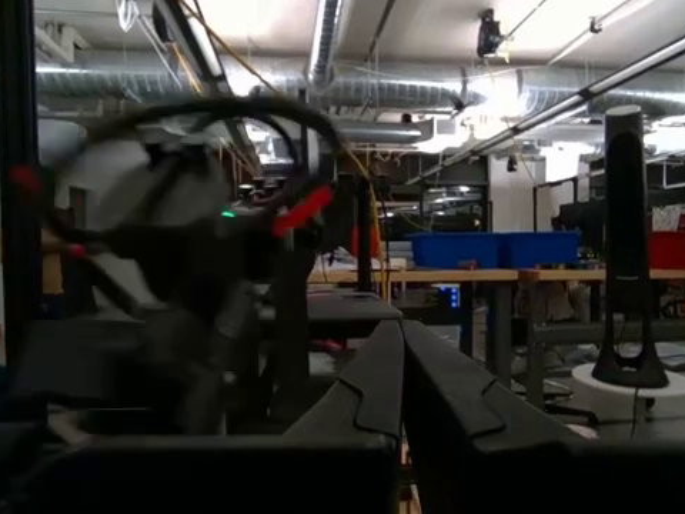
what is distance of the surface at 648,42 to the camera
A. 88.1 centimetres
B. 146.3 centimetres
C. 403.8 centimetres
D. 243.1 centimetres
C. 403.8 centimetres
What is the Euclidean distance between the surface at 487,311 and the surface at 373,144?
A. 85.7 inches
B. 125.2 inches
B. 125.2 inches
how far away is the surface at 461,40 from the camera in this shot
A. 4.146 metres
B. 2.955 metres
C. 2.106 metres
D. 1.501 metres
A. 4.146 metres
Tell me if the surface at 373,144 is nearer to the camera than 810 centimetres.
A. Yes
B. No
A. Yes
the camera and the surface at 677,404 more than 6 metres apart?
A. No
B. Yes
A. No
